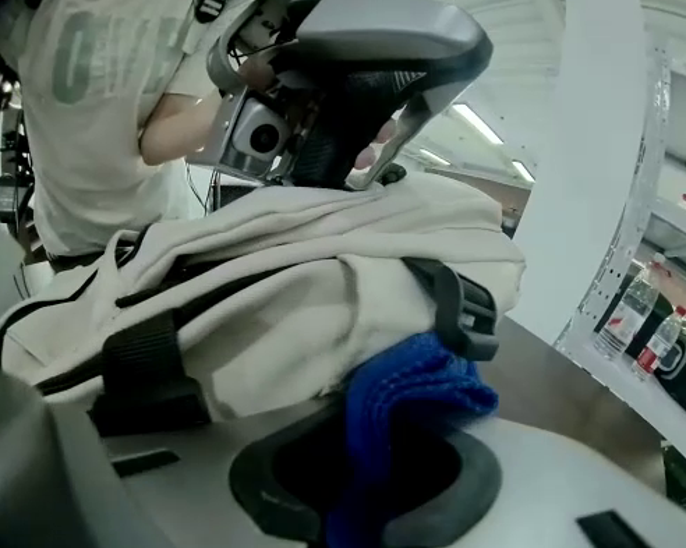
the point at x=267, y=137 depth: 0.109m
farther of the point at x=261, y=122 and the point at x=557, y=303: the point at x=557, y=303
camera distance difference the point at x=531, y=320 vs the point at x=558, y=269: 0.055m
